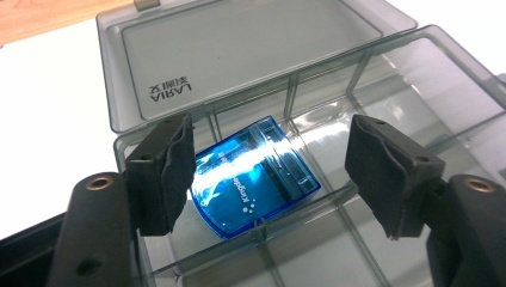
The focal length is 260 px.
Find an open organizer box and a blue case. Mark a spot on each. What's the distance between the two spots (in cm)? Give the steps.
Open organizer box: at (382, 77), depth: about 19.0 cm
Blue case: at (253, 176), depth: about 13.4 cm
Gap in the image plane: about 11.6 cm
Depth gap = 19.0 - 13.4 = 5.6 cm
Straight-line distance = sqrt(gap in the image plane^2 + depth gap^2) = sqrt(11.6^2 + 5.6^2) = 12.9 cm
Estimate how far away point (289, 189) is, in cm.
13.1
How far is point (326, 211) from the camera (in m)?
0.147
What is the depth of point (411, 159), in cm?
7.2
